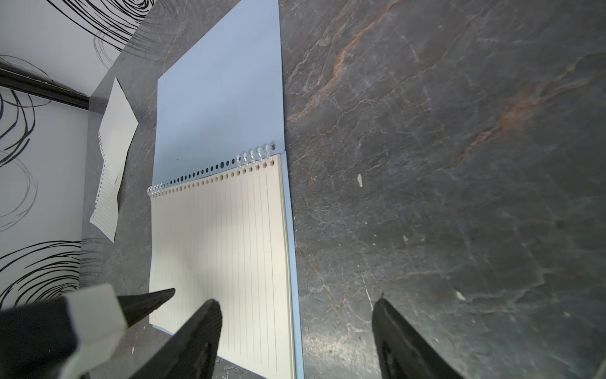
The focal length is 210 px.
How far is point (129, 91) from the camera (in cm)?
43.7
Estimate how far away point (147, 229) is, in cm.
34.3
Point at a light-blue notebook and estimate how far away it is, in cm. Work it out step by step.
Position in the image: (219, 90)
Endpoints: (206, 33), (227, 359)
Size in the image = √((227 − 206)² + (359 − 33)²) = 327 px
True size ≈ 36.1 cm
Distance from the camera = focal length × true size ÷ size in the image = 210 × 36.1 ÷ 327 = 23.2 cm
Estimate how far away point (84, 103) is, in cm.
66.1
